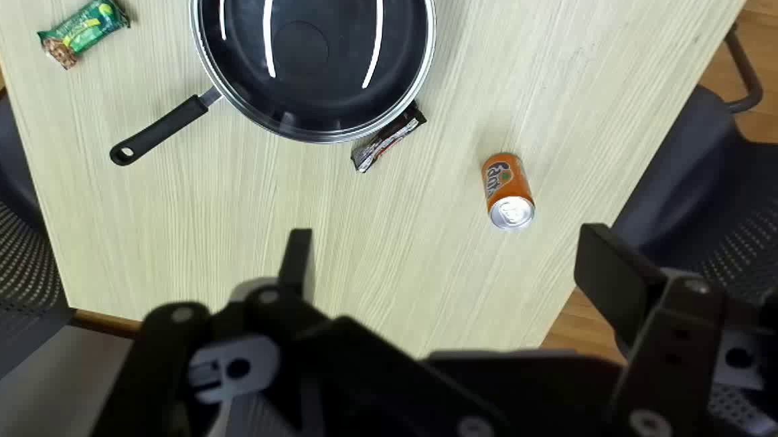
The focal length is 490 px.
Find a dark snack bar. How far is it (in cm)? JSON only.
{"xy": [389, 136], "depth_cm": 65.5}
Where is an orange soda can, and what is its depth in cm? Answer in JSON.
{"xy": [509, 191], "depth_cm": 60.3}
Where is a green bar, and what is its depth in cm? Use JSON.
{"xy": [86, 27], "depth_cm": 62.0}
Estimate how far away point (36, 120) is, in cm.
74.2
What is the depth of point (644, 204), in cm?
100.7
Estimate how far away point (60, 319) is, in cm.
117.3
